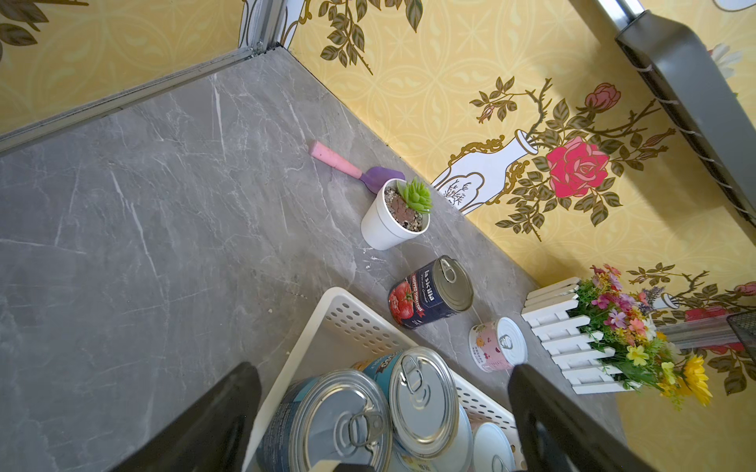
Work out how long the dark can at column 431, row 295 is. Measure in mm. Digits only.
123
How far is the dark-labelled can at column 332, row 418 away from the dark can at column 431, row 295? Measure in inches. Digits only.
7.2
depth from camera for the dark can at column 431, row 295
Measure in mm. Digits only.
342
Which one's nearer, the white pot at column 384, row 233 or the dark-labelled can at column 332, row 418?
dark-labelled can
